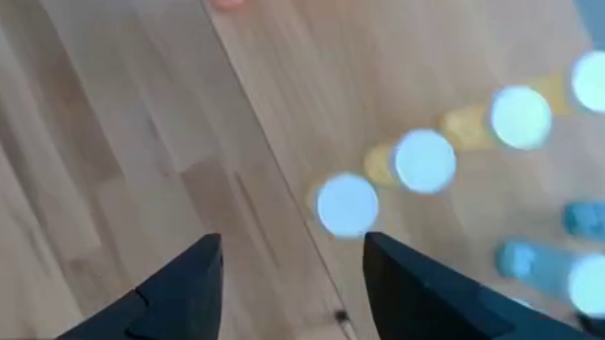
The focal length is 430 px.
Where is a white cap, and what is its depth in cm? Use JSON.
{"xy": [424, 154], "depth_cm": 18.4}
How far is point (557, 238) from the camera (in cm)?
24.9
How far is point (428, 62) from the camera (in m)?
0.245
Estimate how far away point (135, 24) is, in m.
0.383
